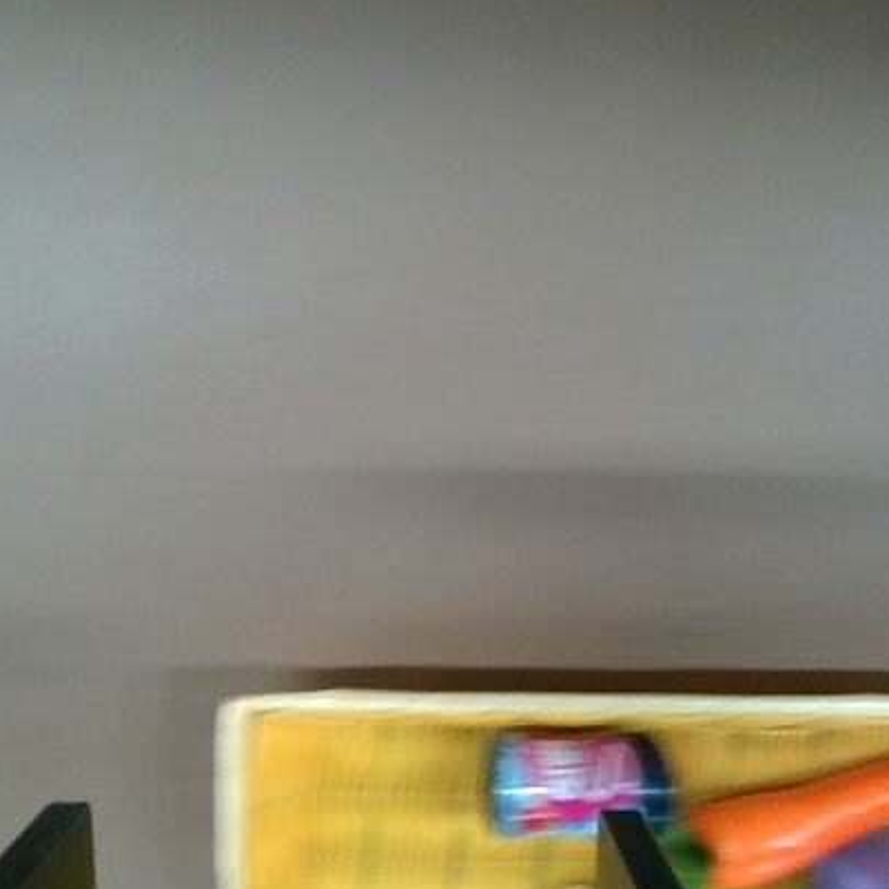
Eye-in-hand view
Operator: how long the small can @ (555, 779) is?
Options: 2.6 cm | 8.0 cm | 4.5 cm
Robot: 8.0 cm
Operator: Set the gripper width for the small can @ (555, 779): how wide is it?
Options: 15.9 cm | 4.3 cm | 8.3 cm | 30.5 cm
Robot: 4.3 cm
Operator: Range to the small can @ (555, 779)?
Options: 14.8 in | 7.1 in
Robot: 14.8 in
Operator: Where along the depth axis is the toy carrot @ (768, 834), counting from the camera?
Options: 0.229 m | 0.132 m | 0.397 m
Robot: 0.397 m
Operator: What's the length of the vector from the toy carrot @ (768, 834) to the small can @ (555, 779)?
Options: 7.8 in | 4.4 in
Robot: 4.4 in
